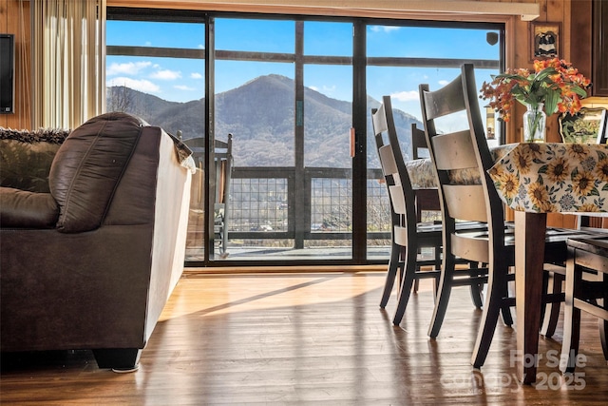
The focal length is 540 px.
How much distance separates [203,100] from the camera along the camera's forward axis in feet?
14.8

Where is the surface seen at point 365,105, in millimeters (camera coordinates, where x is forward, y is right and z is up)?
(4656, 529, 845)

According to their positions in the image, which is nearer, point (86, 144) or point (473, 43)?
point (86, 144)

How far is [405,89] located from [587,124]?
148 cm

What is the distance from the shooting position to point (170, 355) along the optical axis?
2023mm

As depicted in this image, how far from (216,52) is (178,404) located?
356 cm

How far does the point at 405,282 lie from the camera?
252 centimetres

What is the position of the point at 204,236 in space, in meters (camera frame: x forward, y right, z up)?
(4.49, -0.83, -0.28)

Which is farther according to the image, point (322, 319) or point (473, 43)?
point (473, 43)

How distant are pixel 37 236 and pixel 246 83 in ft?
10.1

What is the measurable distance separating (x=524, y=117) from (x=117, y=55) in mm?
3356

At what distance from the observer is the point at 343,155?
466 cm

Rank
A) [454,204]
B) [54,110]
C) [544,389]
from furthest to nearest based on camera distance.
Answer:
[54,110], [454,204], [544,389]

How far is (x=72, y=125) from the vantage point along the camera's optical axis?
431cm

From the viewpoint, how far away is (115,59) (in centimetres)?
447

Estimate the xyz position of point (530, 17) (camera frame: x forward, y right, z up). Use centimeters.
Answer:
(459, 193, 158)

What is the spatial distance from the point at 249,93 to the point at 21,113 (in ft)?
6.06

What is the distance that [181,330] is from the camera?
2.42 metres

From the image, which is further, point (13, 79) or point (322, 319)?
point (13, 79)

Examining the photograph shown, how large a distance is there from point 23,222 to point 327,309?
1.63 metres

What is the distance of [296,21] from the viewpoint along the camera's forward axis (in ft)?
15.1

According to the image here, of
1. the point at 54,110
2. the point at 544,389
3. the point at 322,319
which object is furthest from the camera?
the point at 54,110

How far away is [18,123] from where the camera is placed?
436 centimetres
